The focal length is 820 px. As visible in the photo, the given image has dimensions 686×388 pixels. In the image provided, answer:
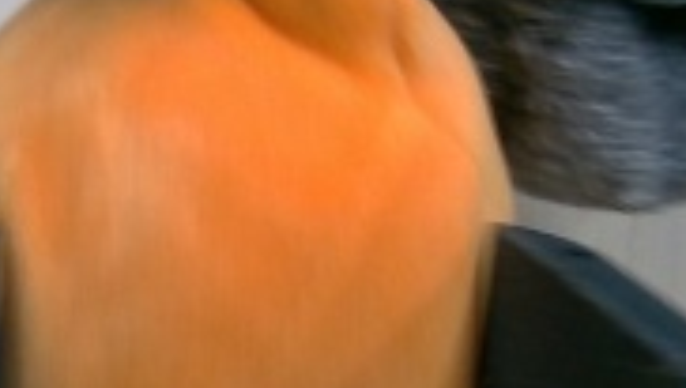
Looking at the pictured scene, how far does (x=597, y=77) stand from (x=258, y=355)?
0.091 metres

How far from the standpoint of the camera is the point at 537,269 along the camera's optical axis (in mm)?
91

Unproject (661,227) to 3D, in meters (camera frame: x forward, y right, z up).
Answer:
(0.294, 0.101, -0.012)

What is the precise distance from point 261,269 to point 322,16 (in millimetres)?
45

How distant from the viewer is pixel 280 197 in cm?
8.4

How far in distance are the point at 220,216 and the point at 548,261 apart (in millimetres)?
34

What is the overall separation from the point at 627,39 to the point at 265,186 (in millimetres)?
88

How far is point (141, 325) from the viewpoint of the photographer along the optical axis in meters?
0.079

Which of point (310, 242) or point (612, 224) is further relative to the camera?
point (612, 224)

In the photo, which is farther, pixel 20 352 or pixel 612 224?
pixel 612 224

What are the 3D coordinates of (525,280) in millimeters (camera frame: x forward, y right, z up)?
(92, 19, -9)

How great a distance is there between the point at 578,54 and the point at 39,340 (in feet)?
0.339

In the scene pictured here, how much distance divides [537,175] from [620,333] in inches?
3.33

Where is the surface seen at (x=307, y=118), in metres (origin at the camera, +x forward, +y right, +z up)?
(0.089, -0.004, 0.008)

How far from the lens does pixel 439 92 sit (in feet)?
0.322

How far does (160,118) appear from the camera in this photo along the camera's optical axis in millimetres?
83

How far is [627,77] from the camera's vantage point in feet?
0.489

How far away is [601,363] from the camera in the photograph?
8.0 cm

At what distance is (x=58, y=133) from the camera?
0.271ft

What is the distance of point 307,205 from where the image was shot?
0.276ft
